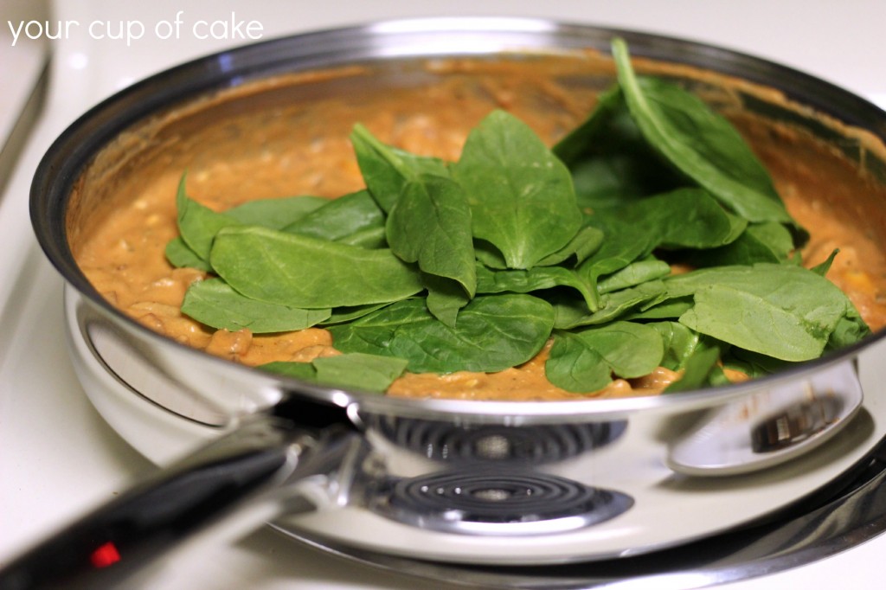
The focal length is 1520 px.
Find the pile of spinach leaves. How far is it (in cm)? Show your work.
Pixel: (533, 257)
Edge pixels: (172, 262), (831, 257)
Size in the image = √((831 − 172)² + (262 − 257)²) = 659 px
Physical size ≈ 20.1 cm
Depth = focal length × physical size ÷ size in the image = 1520 × 20.1 ÷ 659 = 46.4 cm
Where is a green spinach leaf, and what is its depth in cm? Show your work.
Pixel: (459, 343)
Edge pixels: (333, 340), (551, 328)
Size in the image = √((551 − 333)² + (340 − 328)²) = 218 px
Physical size ≈ 6.3 cm
Depth = focal length × physical size ÷ size in the image = 1520 × 6.3 ÷ 218 = 43.9 cm
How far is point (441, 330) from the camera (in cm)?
43.7
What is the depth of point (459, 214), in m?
0.454
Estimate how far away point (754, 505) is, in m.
0.394
